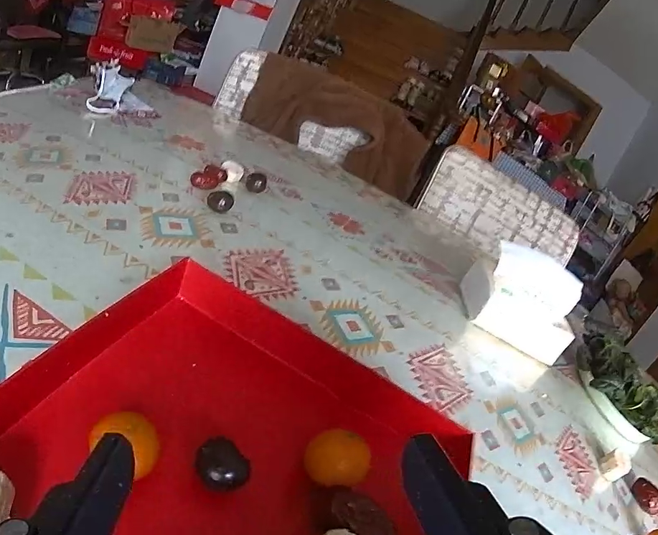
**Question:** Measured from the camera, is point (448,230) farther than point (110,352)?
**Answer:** yes

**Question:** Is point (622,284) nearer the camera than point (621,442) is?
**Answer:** no

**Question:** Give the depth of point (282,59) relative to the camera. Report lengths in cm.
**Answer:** 91.4

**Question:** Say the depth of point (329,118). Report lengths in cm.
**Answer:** 92.7

